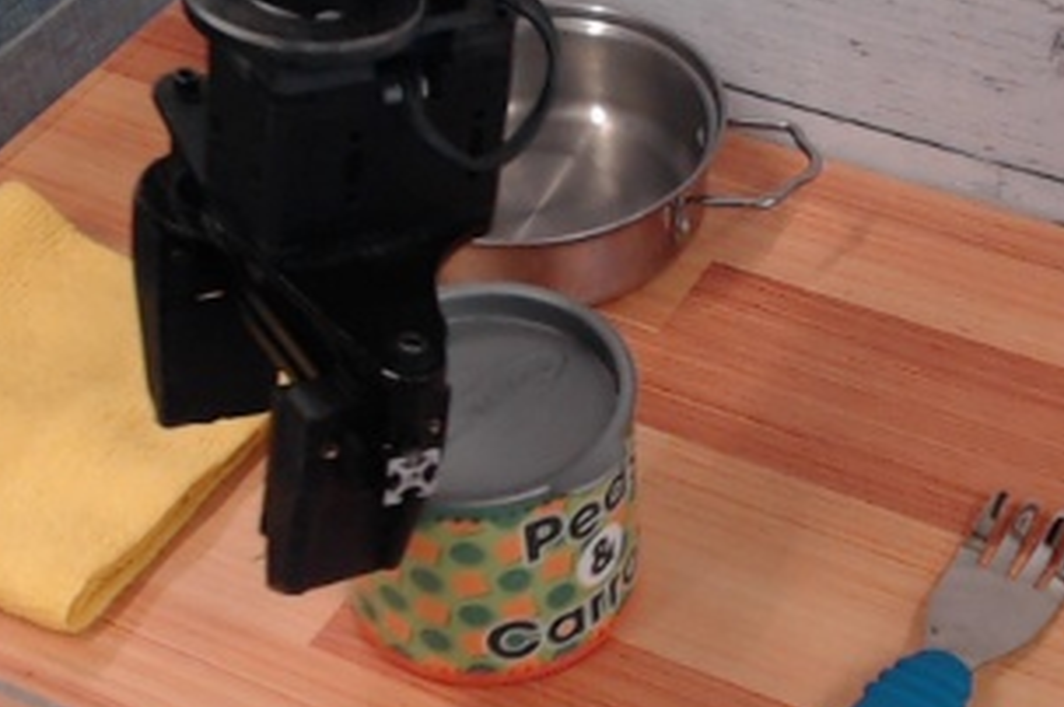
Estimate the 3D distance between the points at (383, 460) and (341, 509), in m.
0.032
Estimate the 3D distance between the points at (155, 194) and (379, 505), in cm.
7.4
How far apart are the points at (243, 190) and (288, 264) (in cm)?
1.5
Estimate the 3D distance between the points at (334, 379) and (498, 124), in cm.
5.4
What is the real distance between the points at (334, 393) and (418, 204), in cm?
3.9
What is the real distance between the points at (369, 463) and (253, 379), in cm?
8.1
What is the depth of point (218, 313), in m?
0.423
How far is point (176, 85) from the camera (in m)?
0.407
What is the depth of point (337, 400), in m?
0.364
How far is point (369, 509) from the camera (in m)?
0.395
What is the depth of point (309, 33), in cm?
34.0
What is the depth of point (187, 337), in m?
0.422
